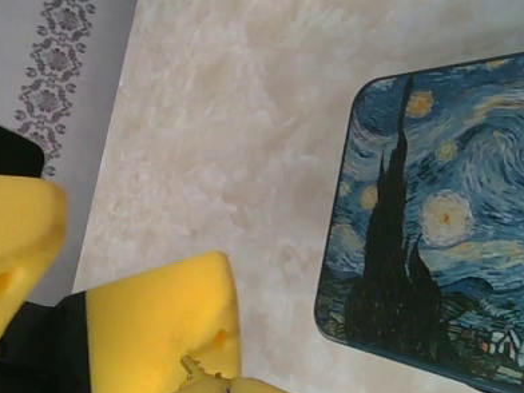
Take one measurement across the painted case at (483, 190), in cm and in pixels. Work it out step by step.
True size ≈ 12.8 cm
Endpoints: (483, 62), (483, 389)
Size in the image = 389 - 62 = 327 px
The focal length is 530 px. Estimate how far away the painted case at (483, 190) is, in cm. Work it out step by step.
Distance from the camera = focal length * true size / size in the image = 530 * 12.8 / 327 = 20.7 cm
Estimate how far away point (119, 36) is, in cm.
76.7
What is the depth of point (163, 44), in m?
0.623
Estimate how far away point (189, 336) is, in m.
0.124
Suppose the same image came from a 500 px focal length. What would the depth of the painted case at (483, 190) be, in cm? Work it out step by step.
Distance from the camera = focal length * true size / size in the image = 500 * 12.8 / 327 = 19.6 cm
